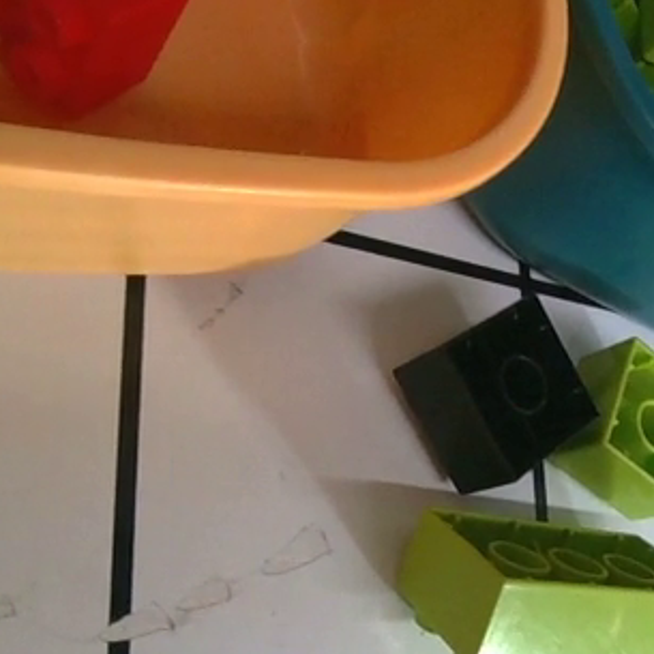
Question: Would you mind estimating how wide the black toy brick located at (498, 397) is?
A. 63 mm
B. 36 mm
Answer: B

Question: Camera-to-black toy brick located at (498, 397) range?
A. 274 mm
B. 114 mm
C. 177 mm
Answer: C

